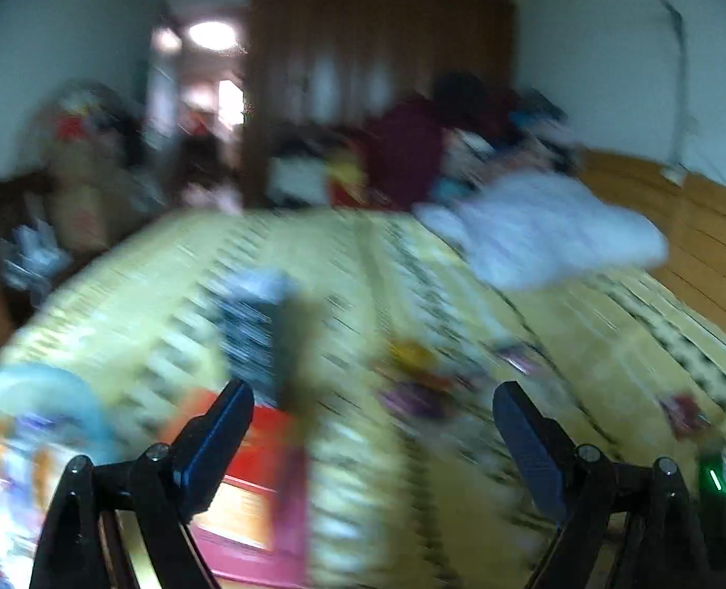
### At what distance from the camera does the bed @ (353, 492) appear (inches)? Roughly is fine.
12 in

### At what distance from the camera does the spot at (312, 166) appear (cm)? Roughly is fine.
172 cm

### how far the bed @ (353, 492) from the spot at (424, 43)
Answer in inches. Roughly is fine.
94 in

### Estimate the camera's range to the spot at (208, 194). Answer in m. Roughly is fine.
3.15 m

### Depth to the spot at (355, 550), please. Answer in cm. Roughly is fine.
25 cm

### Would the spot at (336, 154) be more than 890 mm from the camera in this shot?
Yes

